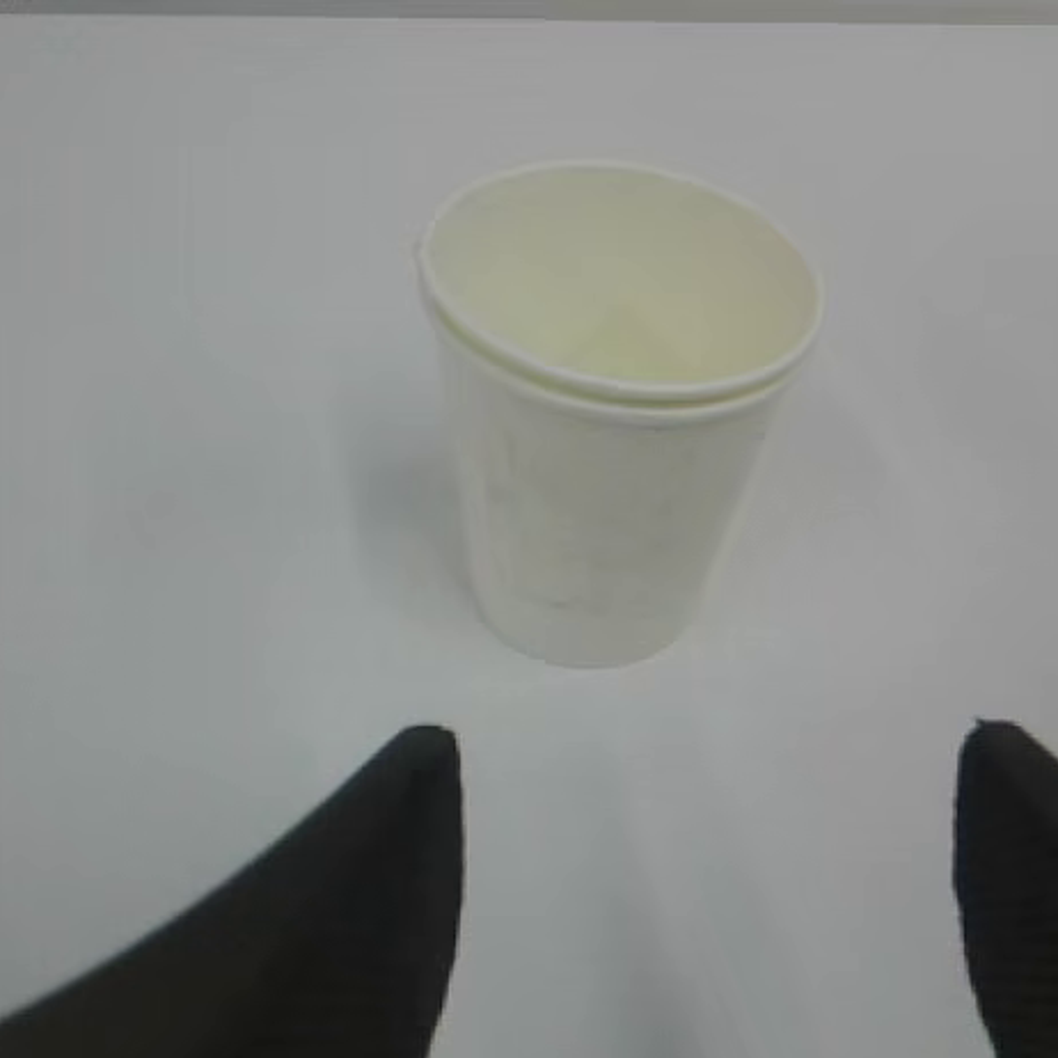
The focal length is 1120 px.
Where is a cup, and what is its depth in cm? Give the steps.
Location: (624, 314)
Opposite edges: (600, 163), (680, 633)
Size in the image = √((680 - 600)² + (633 - 163)²) = 477 px
True size ≈ 9.9 cm
Depth = focal length · true size / size in the image = 1120 · 9.9 / 477 = 23.2 cm
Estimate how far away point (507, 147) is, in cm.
39.4
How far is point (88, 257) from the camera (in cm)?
31.6
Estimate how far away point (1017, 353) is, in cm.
34.9
